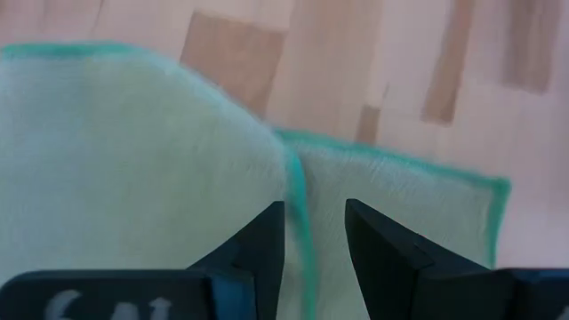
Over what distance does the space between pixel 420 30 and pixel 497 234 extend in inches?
4.14

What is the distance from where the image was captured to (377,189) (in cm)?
13.5

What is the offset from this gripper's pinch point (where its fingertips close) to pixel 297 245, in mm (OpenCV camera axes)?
(-6, 19, 21)

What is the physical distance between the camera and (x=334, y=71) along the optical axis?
0.14m

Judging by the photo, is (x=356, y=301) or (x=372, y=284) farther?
(x=356, y=301)

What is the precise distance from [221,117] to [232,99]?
0.01 m

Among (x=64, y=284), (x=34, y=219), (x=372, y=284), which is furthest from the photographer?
(x=34, y=219)

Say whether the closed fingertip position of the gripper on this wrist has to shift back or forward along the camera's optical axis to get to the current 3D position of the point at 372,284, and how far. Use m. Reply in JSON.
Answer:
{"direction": "back", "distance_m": 0.028}

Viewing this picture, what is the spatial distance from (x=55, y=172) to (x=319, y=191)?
0.12 m

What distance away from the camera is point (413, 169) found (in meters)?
0.14

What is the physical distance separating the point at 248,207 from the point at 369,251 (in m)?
0.06

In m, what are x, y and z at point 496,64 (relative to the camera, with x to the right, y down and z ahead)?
(0.104, -0.049, 0.141)

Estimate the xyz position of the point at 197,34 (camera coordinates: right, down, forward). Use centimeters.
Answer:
(-4.3, -6.2, 13.9)

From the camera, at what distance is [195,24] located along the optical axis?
0.456ft

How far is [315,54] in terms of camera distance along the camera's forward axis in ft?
0.46

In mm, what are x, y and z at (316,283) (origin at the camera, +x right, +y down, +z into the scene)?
(13, 55, 130)

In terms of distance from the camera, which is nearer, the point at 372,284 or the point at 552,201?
the point at 372,284

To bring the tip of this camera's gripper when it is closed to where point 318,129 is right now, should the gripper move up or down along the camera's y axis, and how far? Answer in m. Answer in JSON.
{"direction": "up", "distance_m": 0.035}

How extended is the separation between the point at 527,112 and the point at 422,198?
0.225ft

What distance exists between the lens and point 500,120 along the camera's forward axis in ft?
0.46

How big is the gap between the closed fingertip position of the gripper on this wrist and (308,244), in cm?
2.8

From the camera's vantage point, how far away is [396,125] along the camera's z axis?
13.8 centimetres

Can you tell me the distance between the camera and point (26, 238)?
0.418 ft

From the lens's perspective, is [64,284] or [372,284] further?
[372,284]

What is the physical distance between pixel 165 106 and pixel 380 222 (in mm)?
106

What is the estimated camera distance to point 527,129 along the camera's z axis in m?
0.14

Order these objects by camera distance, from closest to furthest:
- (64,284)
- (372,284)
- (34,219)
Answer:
(64,284)
(372,284)
(34,219)
